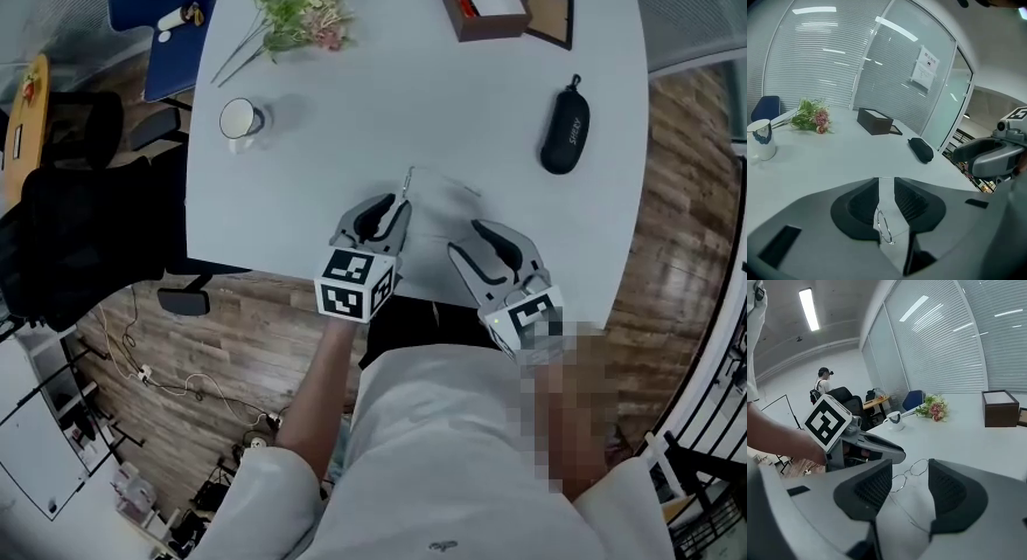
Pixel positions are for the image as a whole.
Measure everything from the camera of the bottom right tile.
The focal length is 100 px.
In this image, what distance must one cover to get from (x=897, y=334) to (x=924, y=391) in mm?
959

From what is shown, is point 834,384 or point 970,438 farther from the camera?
point 834,384

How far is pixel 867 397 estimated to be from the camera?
3.410 metres

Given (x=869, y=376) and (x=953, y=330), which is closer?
(x=953, y=330)

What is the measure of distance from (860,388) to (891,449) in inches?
144.30

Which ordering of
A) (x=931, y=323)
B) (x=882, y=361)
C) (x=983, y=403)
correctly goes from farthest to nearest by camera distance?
(x=882, y=361)
(x=931, y=323)
(x=983, y=403)

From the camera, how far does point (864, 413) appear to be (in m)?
1.204

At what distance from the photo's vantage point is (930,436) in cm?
38.2

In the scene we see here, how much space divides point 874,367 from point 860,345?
1.240 metres

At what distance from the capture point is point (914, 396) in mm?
1320

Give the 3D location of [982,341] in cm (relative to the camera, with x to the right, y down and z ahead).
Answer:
(64.9, -56.1, 37.1)

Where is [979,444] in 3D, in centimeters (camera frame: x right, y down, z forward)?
(28.0, 8.5, 22.3)

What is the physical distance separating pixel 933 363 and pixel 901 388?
913 mm

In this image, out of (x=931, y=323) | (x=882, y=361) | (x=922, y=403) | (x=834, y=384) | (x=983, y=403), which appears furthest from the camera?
(x=834, y=384)

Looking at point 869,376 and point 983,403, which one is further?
point 869,376

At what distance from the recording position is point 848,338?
2.700m

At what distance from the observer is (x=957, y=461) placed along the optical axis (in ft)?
0.723

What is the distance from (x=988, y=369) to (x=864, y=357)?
3.534 metres

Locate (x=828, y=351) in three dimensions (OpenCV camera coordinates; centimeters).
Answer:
(-218.0, -233.0, 296.3)

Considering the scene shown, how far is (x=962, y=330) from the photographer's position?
0.451 m

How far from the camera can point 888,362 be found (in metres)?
1.829

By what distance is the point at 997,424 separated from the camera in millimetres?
221

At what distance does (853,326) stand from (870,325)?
137.2 cm
